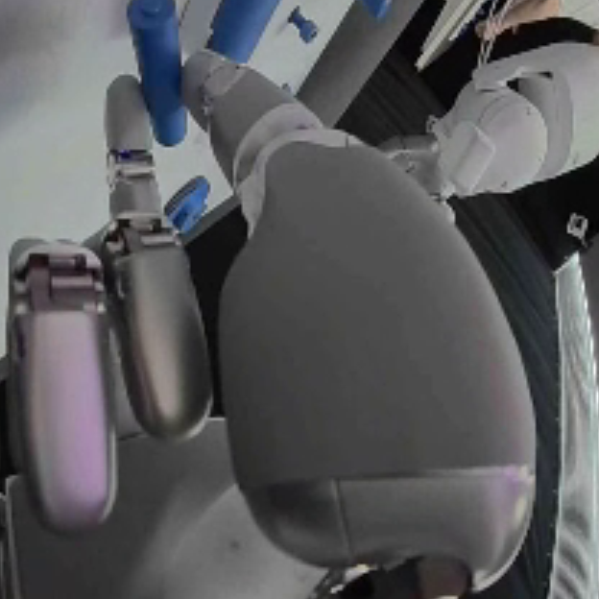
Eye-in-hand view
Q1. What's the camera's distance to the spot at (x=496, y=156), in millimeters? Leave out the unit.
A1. 364

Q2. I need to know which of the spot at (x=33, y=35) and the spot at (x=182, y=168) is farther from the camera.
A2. spot at (x=182, y=168)

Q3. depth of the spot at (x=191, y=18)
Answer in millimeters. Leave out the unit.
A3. 145

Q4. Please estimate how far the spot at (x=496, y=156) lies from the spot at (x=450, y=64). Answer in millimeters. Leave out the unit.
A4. 2395

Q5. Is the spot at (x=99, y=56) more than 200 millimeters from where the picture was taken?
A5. Nope

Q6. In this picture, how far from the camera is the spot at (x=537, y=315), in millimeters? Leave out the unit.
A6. 2326

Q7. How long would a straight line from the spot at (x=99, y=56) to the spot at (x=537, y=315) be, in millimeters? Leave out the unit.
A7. 2734

